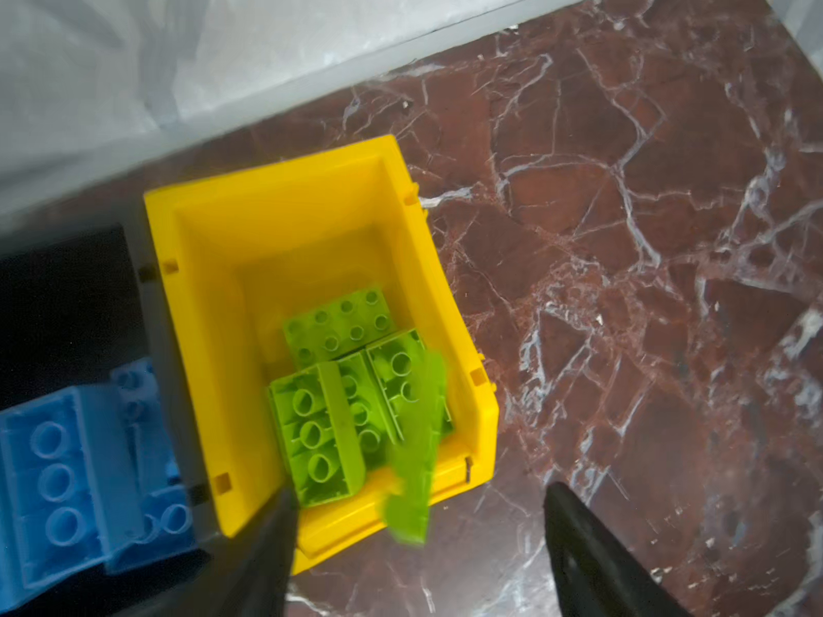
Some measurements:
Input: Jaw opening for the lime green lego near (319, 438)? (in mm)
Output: 40
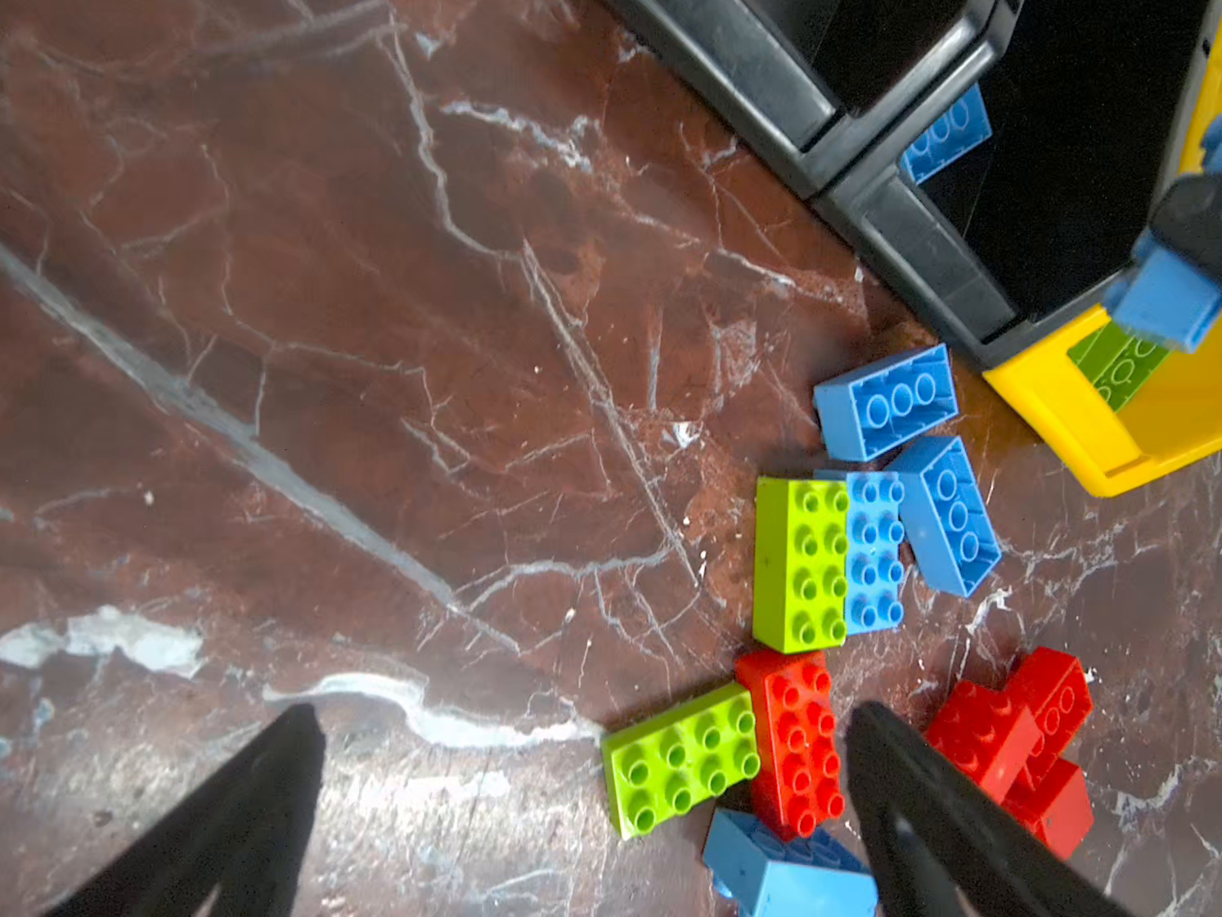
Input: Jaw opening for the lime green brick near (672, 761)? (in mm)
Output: 34
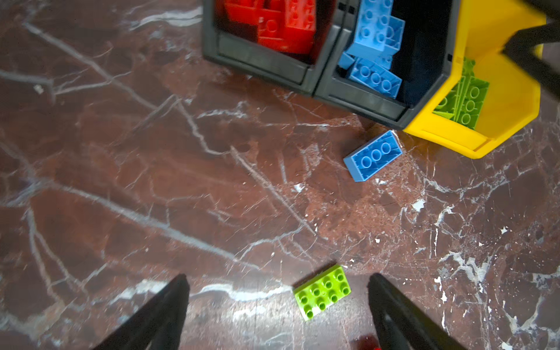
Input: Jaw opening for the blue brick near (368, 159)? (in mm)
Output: 34
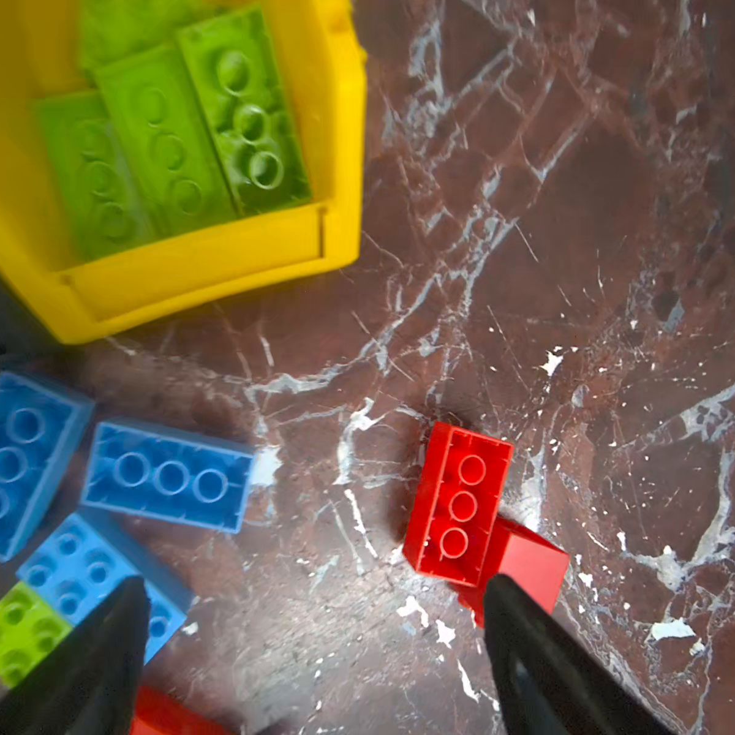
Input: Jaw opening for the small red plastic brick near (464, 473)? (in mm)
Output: 37
